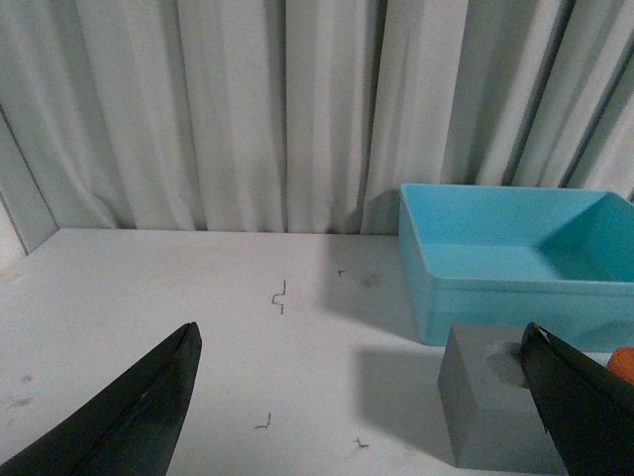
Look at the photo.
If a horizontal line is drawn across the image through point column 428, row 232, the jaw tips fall below it.
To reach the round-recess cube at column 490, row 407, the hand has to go right.
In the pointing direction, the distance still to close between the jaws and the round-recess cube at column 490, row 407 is 11.2 cm.
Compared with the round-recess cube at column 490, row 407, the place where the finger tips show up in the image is higher.
